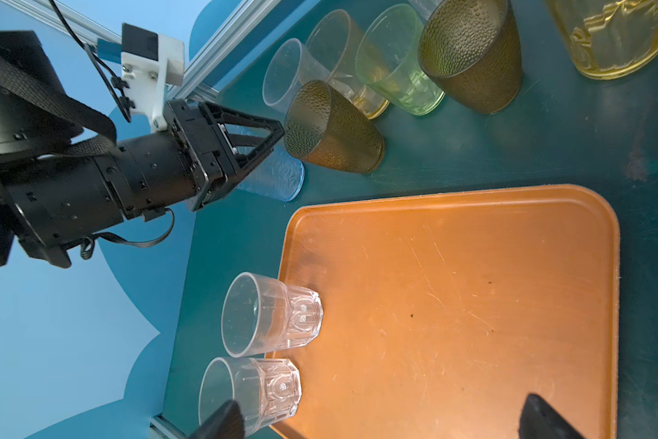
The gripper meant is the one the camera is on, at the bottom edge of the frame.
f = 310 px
Query: my fingertips and the orange tray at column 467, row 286: how far apart, in cm?
Result: 20 cm
Query: how far sideways is the dark brown dimpled tumbler at column 470, row 41 from the tool tip
Measure in cm.
Result: right 9 cm
Query: If the gripper moves 12 cm in the direction it points, is it still short of the dark brown dimpled tumbler at column 470, row 41, or not? Write 1 for yes and 0 for no.
Result: 1
Query: vertical offset, wrist-cam image, gripper line to the dark brown dimpled tumbler at column 470, row 41
Measure in cm.
Result: up 11 cm
